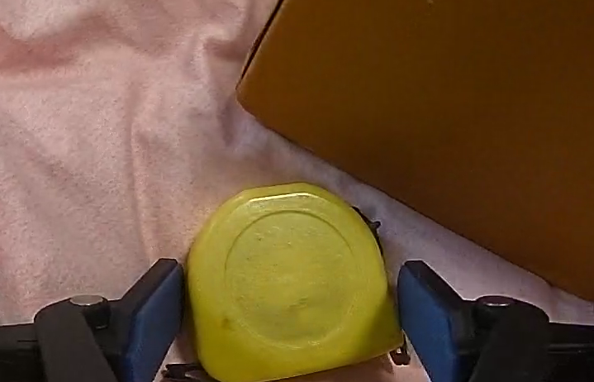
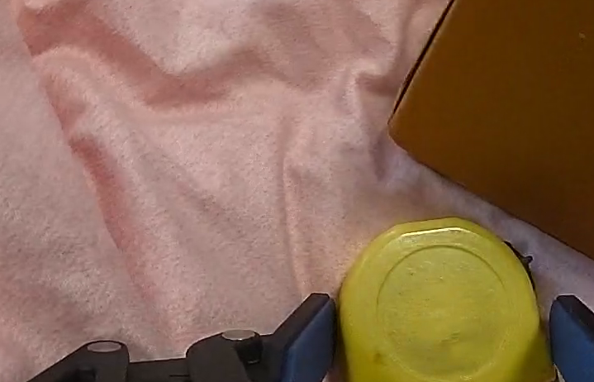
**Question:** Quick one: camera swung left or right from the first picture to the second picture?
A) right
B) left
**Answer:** B

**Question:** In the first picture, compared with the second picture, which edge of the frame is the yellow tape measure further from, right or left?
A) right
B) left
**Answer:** A

